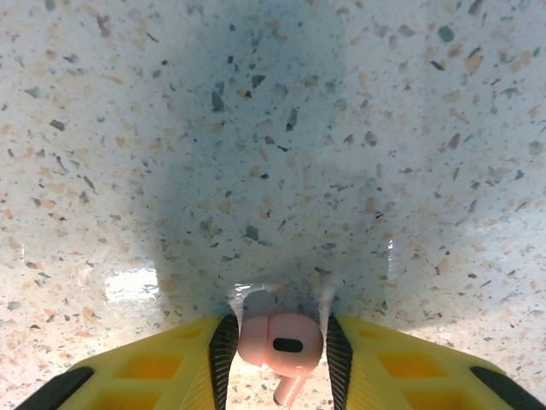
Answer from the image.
Q: how far is the pink earbud @ <281, 342> away from the gripper tips
A: 9 millimeters
